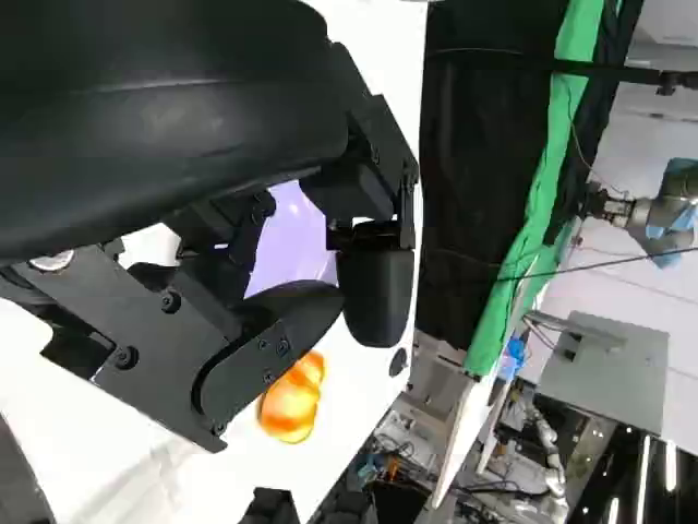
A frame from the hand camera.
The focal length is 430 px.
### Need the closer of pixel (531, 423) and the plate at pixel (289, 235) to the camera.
That would be the plate at pixel (289, 235).

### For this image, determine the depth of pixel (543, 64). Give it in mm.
Roughly 757 mm from the viewpoint.

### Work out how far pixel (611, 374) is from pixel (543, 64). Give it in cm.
Straight line: 94.0 cm.

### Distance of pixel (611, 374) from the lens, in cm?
Around 125.1 cm.

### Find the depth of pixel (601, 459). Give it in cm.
Somewhere near 331.2 cm.

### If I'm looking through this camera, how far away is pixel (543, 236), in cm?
Close to 105.4 cm.

